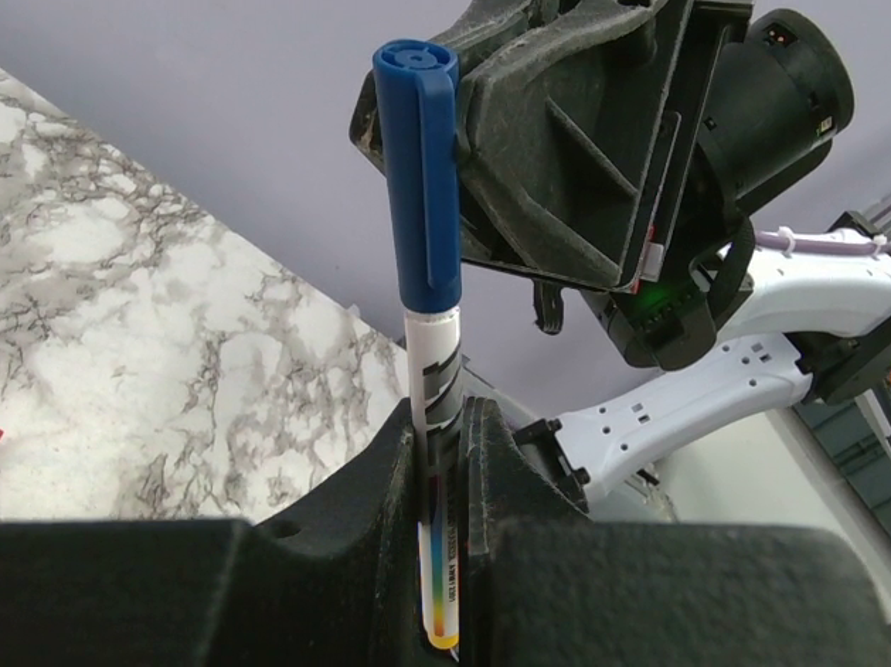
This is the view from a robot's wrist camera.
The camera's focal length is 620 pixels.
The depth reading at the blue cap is eight centimetres.
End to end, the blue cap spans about four centimetres.
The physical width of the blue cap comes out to one centimetre.
